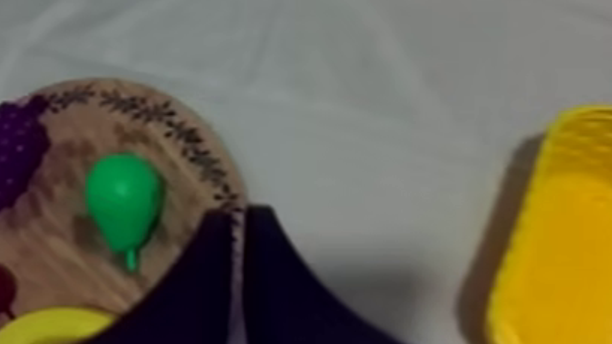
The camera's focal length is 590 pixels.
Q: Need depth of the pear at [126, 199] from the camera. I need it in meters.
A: 0.426 m
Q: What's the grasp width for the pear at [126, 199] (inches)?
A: 2.4 in
